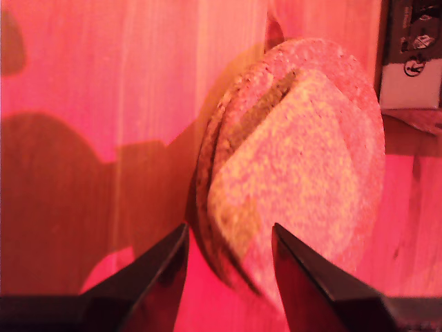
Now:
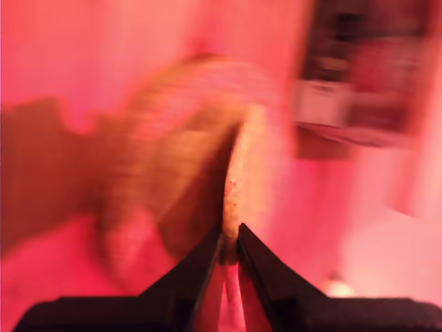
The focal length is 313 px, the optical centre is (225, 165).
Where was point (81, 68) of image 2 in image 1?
[169, 61]
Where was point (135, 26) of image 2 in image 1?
[214, 21]
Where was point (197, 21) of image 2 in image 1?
[270, 14]
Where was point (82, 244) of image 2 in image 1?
hidden
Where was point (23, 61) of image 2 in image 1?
[122, 55]
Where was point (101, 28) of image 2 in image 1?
[185, 24]
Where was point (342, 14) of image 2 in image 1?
out of view
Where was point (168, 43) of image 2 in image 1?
[244, 37]
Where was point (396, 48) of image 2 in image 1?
out of view
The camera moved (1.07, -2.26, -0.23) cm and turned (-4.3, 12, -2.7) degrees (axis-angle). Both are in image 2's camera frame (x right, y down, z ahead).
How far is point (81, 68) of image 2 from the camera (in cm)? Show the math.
Same point in image 1: (169, 61)
Lens distortion: small
With the camera's turn undone = (169, 61) rotated by (4.3, -12, 2.7) degrees = (101, 22)
Shift in y = 22 - 68 = -46 px
Pixels from centre = 22 - 165 = -143 px
Depth = (focal length * move down - pixels from centre * move ahead) / shift = (313 * (-2.26) - (-143) * (-0.23)) / (-46) = (-707.38 - 32.89) / (-46) = -740.27 / (-46) = 16.1 cm
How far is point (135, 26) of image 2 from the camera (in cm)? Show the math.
Same point in image 1: (214, 21)
Lens distortion: small
With the camera's turn undone = (214, 21) rotated by (4.3, -12, 2.7) degrees = (153, -15)
Shift in y = -15 - 26 = -41 px
Pixels from centre = -15 - 165 = -180 px
Depth = (focal length * move down - pixels from centre * move ahead) / shift = (313 * (-2.26) - (-180) * (-0.23)) / (-41) = (-707.38 - 41.4) / (-41) = -748.78 / (-41) = 18.3 cm
